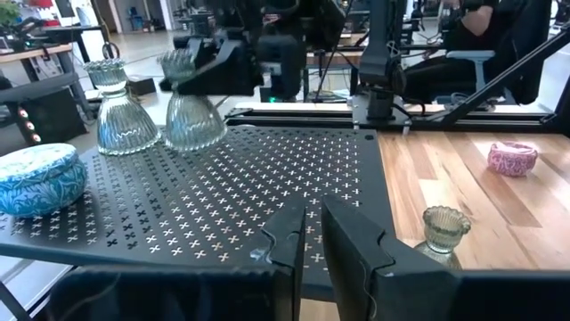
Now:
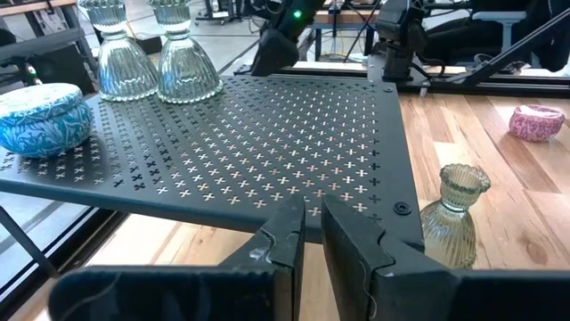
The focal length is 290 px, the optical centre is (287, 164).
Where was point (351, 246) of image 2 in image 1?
on the gripper
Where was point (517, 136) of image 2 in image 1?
[496, 172]
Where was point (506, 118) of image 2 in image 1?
[484, 153]
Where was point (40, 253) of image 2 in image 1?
[25, 313]
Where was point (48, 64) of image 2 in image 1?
[41, 108]
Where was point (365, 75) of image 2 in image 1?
[350, 115]
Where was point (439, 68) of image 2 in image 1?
[419, 106]
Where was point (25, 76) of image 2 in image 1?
[17, 119]
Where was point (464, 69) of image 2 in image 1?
[443, 107]
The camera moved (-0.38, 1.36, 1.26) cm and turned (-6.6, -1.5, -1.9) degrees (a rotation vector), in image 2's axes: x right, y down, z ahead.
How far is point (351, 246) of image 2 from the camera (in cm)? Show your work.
Same point in image 1: it moves with the camera, so can't triangulate
Depth by eye: about 6.9 cm
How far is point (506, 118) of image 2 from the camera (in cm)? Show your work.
Same point in image 1: (484, 153)
Lens distortion: small
Corrected for the turn = (484, 153) rotated by (6.6, 1.5, 1.9) degrees = (498, 126)
Disparity in x = 498 - 506 = -8 px, too small to triangulate
Depth by eye: about 51.7 cm
